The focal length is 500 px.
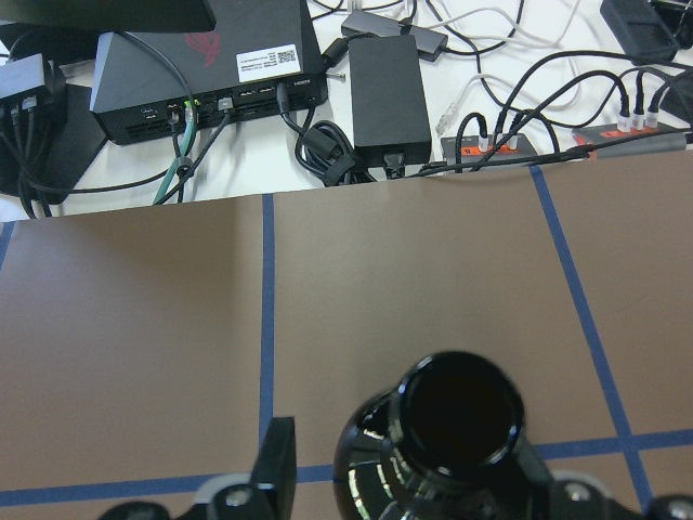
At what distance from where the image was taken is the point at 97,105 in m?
0.56

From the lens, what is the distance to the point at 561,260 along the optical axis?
401 millimetres

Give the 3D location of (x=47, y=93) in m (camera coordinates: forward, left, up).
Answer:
(0.577, 0.352, 0.191)

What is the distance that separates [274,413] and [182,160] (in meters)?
0.29

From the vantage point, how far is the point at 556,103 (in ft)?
1.93

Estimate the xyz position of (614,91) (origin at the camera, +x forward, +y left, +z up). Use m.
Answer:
(0.586, -0.309, 0.196)

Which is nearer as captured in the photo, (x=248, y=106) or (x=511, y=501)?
(x=511, y=501)

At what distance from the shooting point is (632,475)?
31.9cm

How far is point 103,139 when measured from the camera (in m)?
0.60

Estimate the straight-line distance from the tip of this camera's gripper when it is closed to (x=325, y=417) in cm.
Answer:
20.0

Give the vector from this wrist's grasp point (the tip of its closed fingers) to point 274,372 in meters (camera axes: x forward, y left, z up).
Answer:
(0.210, 0.069, -0.025)

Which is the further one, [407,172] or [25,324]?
[407,172]

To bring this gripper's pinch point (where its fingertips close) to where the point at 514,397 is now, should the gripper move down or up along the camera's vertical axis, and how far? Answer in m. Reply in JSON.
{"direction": "up", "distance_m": 0.028}

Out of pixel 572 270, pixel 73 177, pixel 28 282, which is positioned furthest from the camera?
pixel 73 177

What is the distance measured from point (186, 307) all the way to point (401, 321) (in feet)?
0.56

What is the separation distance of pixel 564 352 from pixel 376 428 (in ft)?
0.78

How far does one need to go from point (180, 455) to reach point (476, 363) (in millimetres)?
296

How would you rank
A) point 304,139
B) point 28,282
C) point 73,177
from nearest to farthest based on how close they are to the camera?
point 28,282 < point 304,139 < point 73,177

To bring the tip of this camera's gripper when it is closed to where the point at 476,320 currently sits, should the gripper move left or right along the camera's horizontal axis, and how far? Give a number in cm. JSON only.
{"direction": "right", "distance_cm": 8.4}

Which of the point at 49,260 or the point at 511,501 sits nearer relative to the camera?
the point at 511,501

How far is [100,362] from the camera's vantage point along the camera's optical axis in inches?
15.09

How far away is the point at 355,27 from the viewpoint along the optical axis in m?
0.67

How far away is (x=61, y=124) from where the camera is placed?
23.76 inches

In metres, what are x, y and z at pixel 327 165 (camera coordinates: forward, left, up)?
(0.531, 0.025, 0.099)

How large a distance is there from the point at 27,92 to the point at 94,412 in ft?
1.32

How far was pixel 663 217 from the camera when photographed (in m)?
0.41

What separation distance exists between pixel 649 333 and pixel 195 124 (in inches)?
18.75
